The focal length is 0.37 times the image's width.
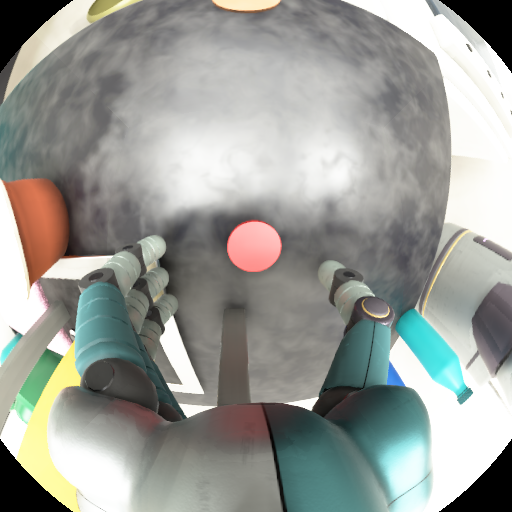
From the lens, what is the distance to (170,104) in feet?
0.471

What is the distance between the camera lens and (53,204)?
13.8 cm

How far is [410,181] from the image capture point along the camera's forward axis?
195 millimetres

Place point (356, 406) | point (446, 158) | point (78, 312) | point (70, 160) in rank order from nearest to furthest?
point (356, 406) < point (78, 312) < point (70, 160) < point (446, 158)

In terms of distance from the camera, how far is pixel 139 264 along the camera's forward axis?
137mm

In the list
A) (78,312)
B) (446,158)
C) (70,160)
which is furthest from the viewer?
(446,158)

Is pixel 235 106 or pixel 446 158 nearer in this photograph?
pixel 235 106

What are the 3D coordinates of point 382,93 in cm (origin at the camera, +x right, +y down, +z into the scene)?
(16.7, -21.4, 14.3)

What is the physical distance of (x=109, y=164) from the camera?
0.161 m

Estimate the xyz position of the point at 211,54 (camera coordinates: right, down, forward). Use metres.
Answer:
(-0.049, -0.224, 0.120)

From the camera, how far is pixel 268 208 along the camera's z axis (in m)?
0.202

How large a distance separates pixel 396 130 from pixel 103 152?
37.6cm

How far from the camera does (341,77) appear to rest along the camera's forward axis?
13.8 cm

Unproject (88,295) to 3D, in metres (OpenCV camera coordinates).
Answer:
(-0.090, 0.021, 0.072)

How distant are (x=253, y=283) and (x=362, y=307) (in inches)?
5.68

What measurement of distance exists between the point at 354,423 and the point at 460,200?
166.8cm

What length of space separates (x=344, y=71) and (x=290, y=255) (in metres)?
0.251

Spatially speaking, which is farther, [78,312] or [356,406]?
[78,312]

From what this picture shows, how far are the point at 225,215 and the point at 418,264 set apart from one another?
0.339m

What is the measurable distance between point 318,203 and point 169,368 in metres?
0.370

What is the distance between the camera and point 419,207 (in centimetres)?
21.2

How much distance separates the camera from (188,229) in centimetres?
20.4

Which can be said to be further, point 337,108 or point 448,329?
point 448,329
